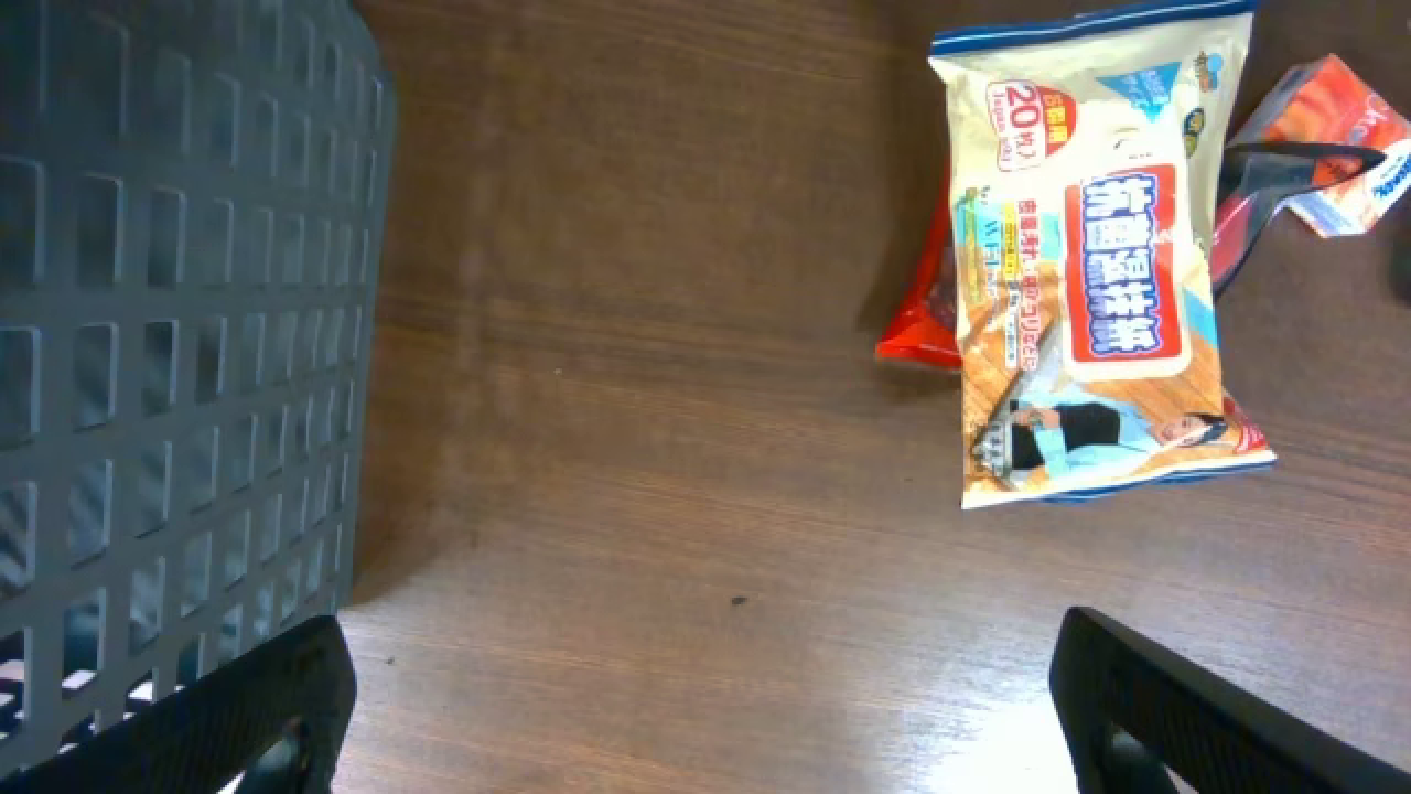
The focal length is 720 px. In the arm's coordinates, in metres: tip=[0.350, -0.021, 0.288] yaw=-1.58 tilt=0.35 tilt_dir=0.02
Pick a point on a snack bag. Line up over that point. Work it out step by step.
Snack bag: at (1090, 100)
Where the gripper would land: (712, 401)
Offset right in the image ≈ 0.158 m
Offset up in the image ≈ 0.138 m
Image right, in the arm's axes = (cos(yaw), sin(yaw)) = (cos(-1.58), sin(-1.58)) = (-0.009, -1.000)
Image up, in the arm's axes = (-sin(yaw), cos(yaw)) = (1.000, -0.009)
Move = offset right * image right + offset up * image up = 0.158 * (-0.009, -1.000) + 0.138 * (1.000, -0.009) = (0.137, -0.159) m
Target = tip + move = (0.350, -0.021) + (0.137, -0.159) = (0.487, -0.180) m
Distance to move = sqrt(0.137^2 + (-0.159)^2) = 0.210 m
Lined up before moving (within 0.02 m)? 0.210 >= 0.02, so no
